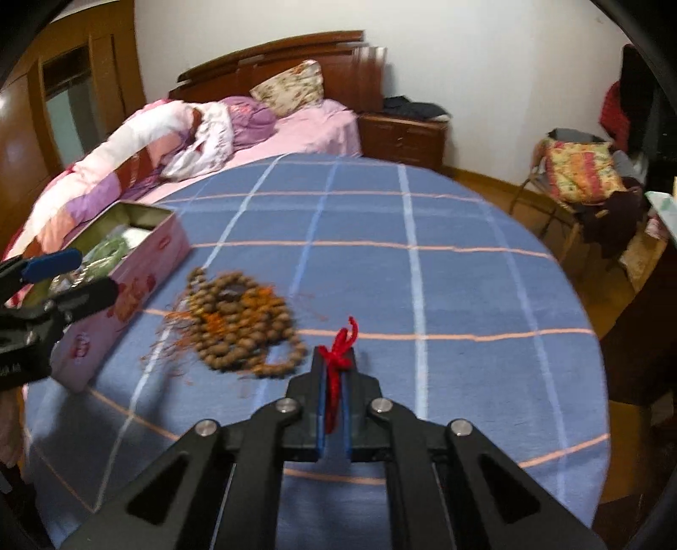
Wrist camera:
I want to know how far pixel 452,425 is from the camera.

6.0 cm

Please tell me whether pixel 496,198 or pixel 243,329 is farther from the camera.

pixel 496,198

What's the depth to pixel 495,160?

143.3 cm

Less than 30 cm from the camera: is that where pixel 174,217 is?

yes

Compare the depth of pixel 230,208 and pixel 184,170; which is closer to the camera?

pixel 230,208

